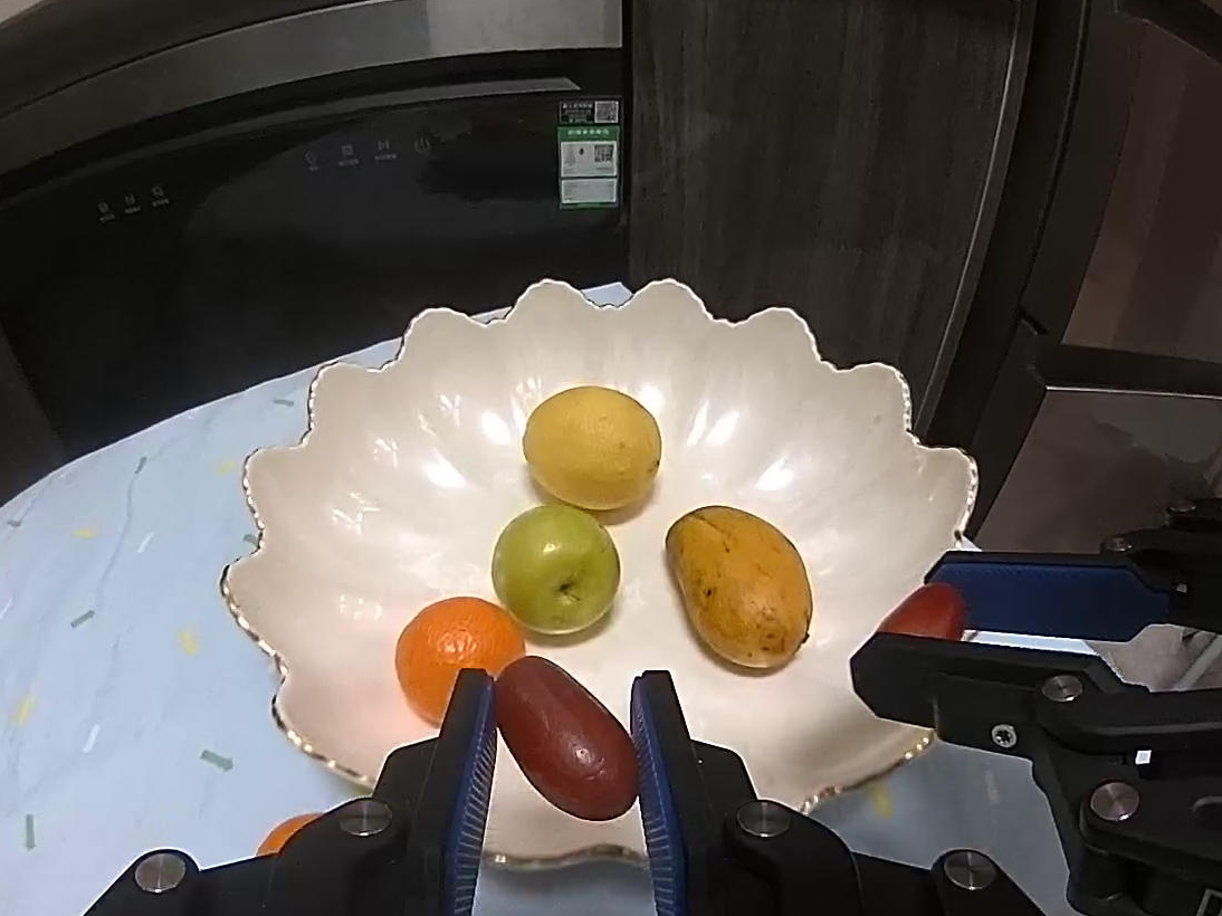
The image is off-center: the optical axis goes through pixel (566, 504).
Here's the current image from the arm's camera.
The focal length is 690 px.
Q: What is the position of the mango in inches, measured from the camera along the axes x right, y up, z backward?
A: (2.5, -1.0, -9.4)
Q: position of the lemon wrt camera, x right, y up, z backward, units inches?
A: (0.5, 1.1, -11.0)
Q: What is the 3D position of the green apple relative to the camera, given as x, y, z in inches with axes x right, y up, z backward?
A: (-0.1, -0.7, -9.5)
